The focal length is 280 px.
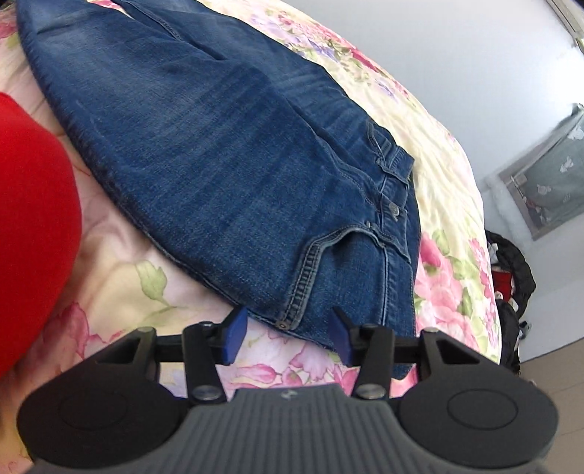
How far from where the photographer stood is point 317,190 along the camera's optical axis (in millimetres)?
247

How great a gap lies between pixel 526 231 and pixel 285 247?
256.5 cm

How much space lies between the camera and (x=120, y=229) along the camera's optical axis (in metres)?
0.154

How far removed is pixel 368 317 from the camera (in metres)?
0.193

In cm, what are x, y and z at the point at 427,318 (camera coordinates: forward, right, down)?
(27.1, 14.9, 8.8)

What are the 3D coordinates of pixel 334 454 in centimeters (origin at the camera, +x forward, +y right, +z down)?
(3.7, 0.7, 3.8)

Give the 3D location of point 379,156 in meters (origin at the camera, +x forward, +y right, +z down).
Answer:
(0.364, 0.121, -0.113)

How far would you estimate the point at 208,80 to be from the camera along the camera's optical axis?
9.21 inches

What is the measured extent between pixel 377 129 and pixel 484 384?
45.1cm

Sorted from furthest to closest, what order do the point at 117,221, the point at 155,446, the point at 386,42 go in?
the point at 386,42 > the point at 117,221 > the point at 155,446

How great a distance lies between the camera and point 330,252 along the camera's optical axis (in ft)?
0.709

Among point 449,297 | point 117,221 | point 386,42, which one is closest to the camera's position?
point 117,221

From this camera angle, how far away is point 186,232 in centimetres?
16.0

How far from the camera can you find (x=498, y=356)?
0.320 metres

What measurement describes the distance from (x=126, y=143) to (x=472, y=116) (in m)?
2.055

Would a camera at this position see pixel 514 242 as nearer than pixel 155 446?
No

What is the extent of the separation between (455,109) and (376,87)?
141.5 centimetres

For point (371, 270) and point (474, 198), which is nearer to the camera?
point (371, 270)

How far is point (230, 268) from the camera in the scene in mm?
161

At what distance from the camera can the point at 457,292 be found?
332mm

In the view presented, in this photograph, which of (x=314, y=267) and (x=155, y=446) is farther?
(x=314, y=267)

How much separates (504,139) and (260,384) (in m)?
2.184

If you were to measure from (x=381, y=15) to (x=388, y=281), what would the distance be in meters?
1.912
